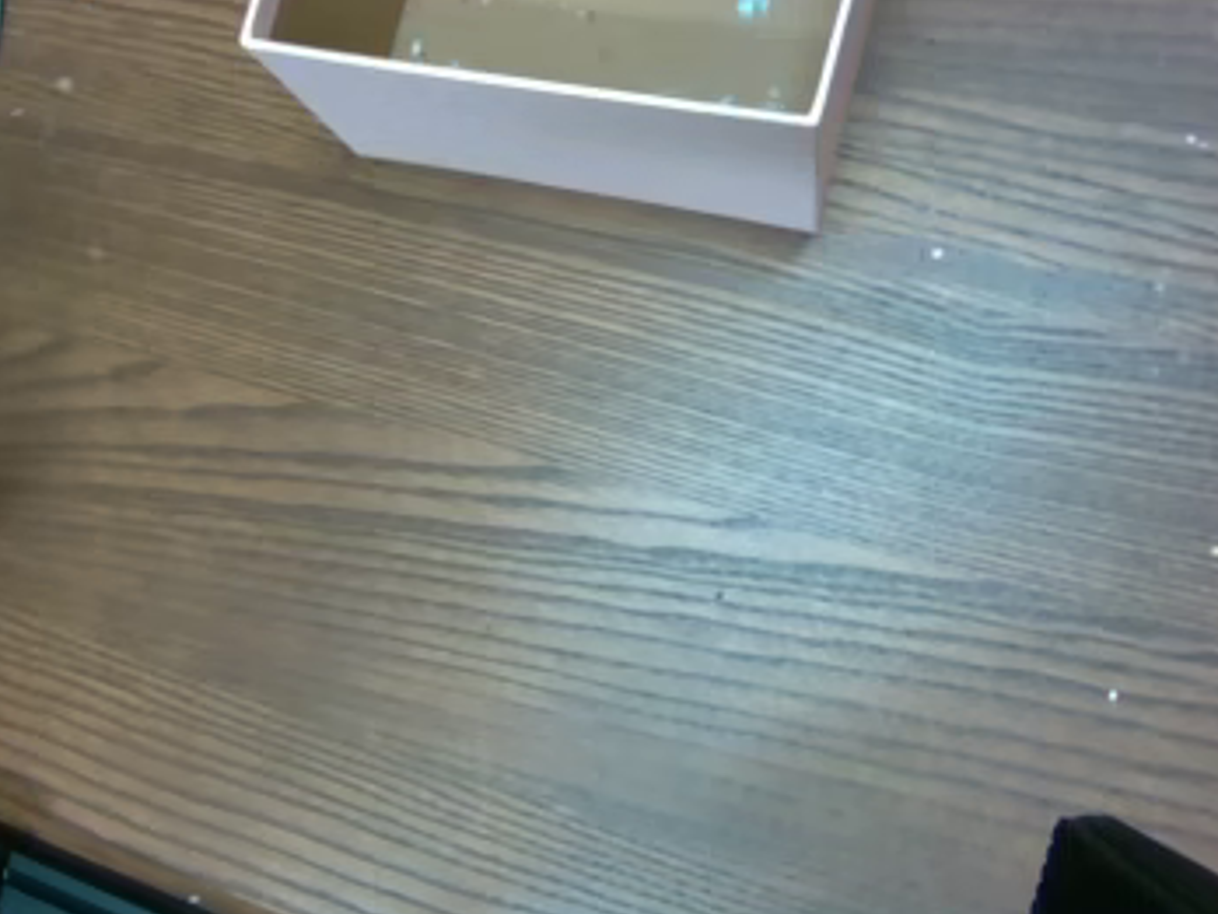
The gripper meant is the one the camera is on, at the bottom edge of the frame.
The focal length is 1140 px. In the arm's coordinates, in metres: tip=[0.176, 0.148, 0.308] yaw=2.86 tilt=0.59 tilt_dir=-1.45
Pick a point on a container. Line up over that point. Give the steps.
Container: pixel (544, 36)
Spot straight below the gripper: (710, 658)
Gap right in the picture ≈ -0.060 m
Gap up in the picture ≈ 0.241 m
Picture right, in the arm's axes = (cos(yaw), sin(yaw)) = (cos(2.86), sin(2.86)) = (-0.961, 0.278)
Picture up, in the arm's axes = (-sin(yaw), cos(yaw)) = (-0.278, -0.961)
Move = gap right × picture right + gap up × picture up = -0.060 × (-0.961, 0.278) + 0.241 × (-0.278, -0.961) = (-0.009, -0.248) m
Target = tip + move = (0.176, 0.148) + (-0.009, -0.248) = (0.167, -0.100) m
Length of the move = √((-0.009)² + (-0.248)²) = 0.248 m
Lined up to begin with (within 0.02 m)? 0.248 ≥ 0.02, so no
